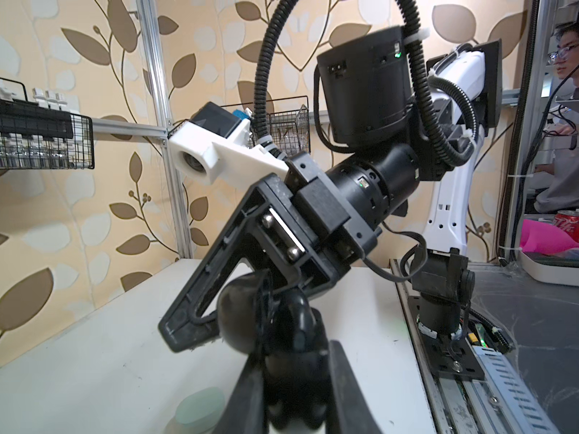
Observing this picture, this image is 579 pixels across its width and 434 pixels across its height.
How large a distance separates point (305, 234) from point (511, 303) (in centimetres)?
59.6

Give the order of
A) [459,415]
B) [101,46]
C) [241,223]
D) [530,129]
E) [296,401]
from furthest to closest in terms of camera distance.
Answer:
[101,46]
[530,129]
[459,415]
[241,223]
[296,401]

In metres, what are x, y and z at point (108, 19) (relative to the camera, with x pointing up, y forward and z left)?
(0.501, 0.673, 0.489)

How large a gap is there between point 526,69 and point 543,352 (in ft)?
1.842

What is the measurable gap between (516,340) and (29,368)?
0.841m

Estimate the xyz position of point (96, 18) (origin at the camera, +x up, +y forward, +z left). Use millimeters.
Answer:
(480, 642, 496)

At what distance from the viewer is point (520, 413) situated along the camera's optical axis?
0.287 metres

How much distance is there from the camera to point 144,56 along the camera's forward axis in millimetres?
781

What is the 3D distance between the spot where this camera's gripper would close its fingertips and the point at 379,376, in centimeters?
34.1

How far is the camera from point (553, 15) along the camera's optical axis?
501 millimetres

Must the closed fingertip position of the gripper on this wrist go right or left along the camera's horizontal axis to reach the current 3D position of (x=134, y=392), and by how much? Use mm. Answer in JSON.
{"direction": "left", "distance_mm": 234}

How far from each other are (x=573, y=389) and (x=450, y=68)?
43.4 centimetres

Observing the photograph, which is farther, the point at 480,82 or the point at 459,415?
the point at 480,82

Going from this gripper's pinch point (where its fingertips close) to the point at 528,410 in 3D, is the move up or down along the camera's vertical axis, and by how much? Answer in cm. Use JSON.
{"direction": "down", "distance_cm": 17.4}

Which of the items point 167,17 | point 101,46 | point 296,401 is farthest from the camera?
point 167,17

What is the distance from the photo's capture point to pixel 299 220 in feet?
0.421

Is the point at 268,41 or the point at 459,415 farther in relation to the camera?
the point at 459,415

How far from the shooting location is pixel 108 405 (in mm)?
355

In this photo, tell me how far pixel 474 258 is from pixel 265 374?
81.4cm

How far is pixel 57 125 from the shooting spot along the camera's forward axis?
412mm

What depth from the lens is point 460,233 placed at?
0.365 m

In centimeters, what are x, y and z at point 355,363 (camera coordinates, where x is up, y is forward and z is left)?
(-21.8, 38.2, -10.6)

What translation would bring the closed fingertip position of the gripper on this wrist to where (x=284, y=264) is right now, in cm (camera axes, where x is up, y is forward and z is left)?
(2.7, 3.4, 0.5)

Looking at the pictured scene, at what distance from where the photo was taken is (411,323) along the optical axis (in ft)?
1.490

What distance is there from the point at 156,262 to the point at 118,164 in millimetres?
303

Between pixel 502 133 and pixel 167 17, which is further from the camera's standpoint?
pixel 167 17

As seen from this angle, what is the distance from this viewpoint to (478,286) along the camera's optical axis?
0.549 meters
